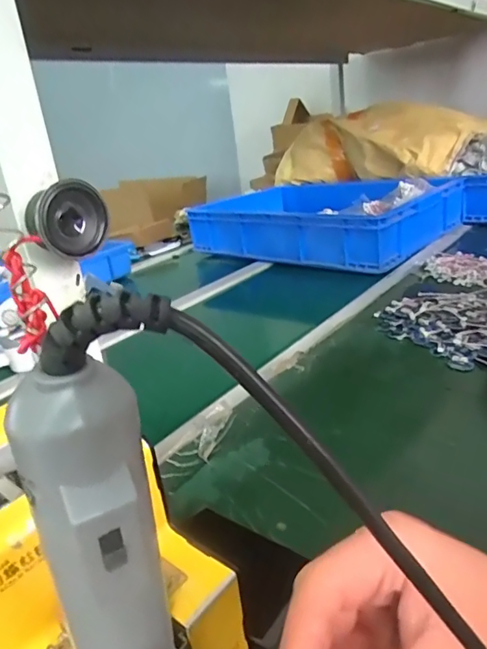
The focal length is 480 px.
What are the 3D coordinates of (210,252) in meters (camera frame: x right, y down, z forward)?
(-0.089, -0.192, 1.280)

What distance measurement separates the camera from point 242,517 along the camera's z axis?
40.8 centimetres

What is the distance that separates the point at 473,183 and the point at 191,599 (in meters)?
1.167

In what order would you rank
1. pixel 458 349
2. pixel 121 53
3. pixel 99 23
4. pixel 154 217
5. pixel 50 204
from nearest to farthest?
pixel 50 204 → pixel 458 349 → pixel 99 23 → pixel 121 53 → pixel 154 217

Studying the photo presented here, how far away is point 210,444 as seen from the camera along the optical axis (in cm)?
48.8

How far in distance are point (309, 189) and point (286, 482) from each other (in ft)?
3.801

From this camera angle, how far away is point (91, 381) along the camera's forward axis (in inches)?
4.63

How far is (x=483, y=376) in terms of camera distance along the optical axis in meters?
0.574

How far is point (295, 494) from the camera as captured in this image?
1.398 ft

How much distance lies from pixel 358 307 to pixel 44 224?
0.595 metres

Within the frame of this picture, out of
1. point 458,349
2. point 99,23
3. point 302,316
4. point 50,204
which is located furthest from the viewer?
point 99,23

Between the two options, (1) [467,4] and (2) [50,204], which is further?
(1) [467,4]

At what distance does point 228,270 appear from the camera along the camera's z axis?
1.246 meters

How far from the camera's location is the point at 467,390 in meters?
0.554

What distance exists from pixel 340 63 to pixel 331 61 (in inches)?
1.53

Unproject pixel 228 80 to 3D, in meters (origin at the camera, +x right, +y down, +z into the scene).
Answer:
(-0.077, -1.296, 2.562)

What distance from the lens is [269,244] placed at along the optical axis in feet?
3.732

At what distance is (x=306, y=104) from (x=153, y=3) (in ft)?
4.161

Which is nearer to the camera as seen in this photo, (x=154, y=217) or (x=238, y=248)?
(x=238, y=248)

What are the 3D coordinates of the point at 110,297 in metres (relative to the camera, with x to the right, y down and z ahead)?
(-0.030, -0.006, 0.110)

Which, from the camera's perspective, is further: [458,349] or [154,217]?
[154,217]

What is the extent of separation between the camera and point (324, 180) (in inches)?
58.87

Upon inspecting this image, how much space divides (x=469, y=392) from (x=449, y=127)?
3.435ft
